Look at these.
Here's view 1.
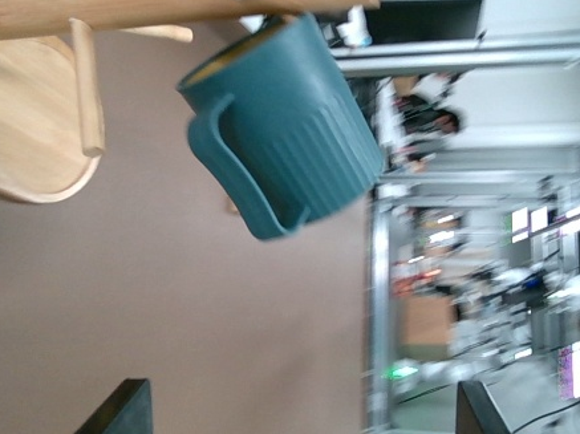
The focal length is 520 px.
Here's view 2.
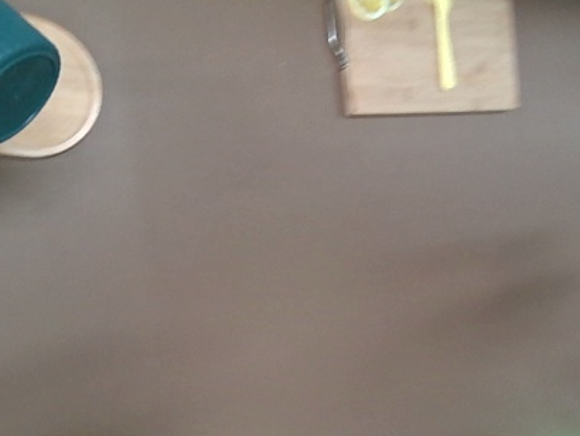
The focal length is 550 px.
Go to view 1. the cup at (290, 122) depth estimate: 23.7cm
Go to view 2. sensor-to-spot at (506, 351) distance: 90.4cm
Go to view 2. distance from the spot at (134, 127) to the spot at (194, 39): 12.5cm
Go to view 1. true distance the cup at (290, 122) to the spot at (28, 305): 30.0cm
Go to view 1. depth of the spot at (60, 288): 45.8cm
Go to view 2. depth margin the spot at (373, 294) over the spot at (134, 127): 16.1cm
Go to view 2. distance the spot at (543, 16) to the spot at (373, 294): 58.0cm
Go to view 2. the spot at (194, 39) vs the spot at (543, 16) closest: the spot at (194, 39)
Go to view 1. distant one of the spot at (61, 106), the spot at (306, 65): the spot at (61, 106)
